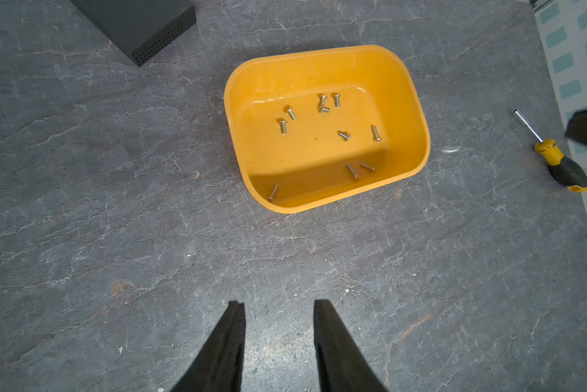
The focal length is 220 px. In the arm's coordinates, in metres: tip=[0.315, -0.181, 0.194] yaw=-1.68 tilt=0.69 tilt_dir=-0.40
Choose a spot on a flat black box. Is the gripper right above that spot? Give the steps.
Flat black box: at (139, 23)
Going straight down, the gripper lands at: (241, 264)
Gap right in the picture ≈ -0.129 m
Gap up in the picture ≈ 0.261 m
Picture right, in the arm's axes = (cos(yaw), sin(yaw)) = (cos(-1.68), sin(-1.68)) = (-0.109, -0.994)
Picture up, in the arm's axes = (-sin(yaw), cos(yaw)) = (0.994, -0.109)
Move = gap right · picture right + gap up · picture up = -0.129 · (-0.109, -0.994) + 0.261 · (0.994, -0.109) = (0.273, 0.100) m
Target = tip + move = (0.315, -0.181) + (0.273, 0.100) = (0.588, -0.081) m
Distance to move = √(0.273² + 0.100²) = 0.291 m
Lined up (within 0.02 m)? 0.291 ≥ 0.02, so no
